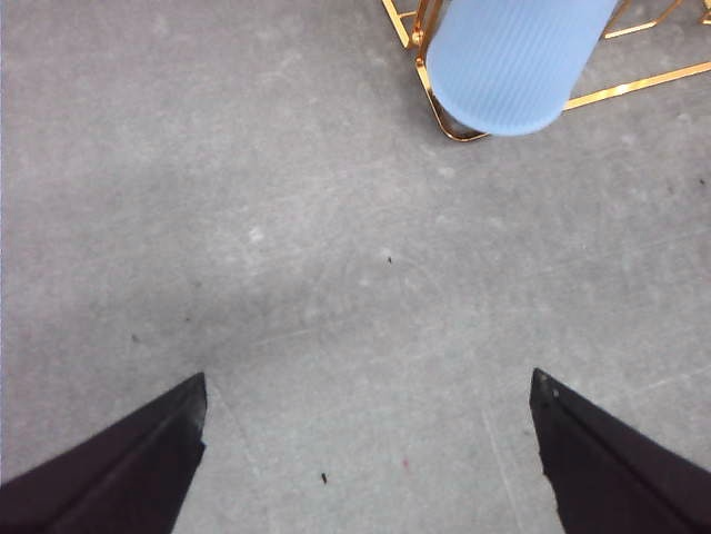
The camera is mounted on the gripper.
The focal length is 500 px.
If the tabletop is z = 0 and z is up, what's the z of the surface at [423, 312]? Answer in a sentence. The surface at [423, 312] is 0.0cm above the tabletop.
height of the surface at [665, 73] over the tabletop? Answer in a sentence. Measured up from the tabletop, the surface at [665, 73] is at 0.0cm.
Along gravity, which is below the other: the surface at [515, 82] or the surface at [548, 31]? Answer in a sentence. Of the surface at [515, 82] and the surface at [548, 31], the surface at [515, 82] is lower.
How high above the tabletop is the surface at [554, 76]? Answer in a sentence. Measured up from the tabletop, the surface at [554, 76] is at 8.6cm.
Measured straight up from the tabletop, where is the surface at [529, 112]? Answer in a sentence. Measured up from the tabletop, the surface at [529, 112] is at 6.3cm.
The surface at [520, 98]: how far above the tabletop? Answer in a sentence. Relative to the tabletop, the height of the surface at [520, 98] is 7.1cm.
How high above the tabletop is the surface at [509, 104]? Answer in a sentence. The surface at [509, 104] is 6.7cm above the tabletop.
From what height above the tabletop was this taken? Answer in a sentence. The camera is 28.7cm above the tabletop.
